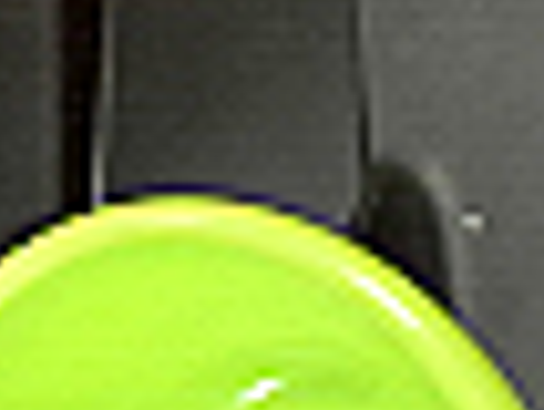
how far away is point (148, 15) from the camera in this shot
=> 0.600 metres
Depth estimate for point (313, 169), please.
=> 0.504 metres
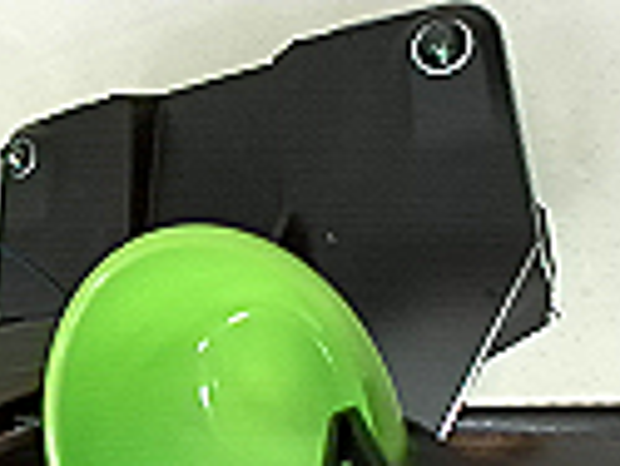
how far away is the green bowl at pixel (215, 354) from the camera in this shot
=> 0.169 metres
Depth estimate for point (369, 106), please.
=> 0.440 metres
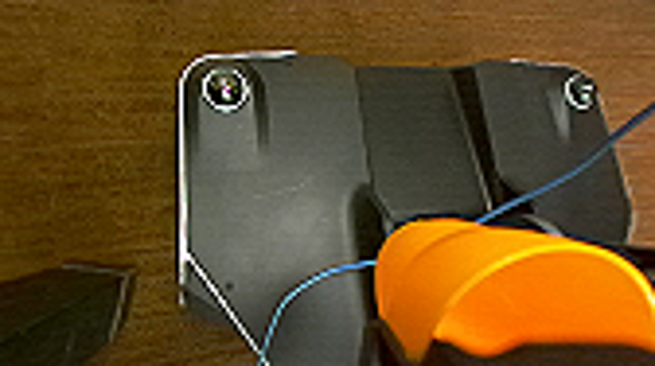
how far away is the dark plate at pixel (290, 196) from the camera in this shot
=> 0.429 metres
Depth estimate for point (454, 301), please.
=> 0.125 metres
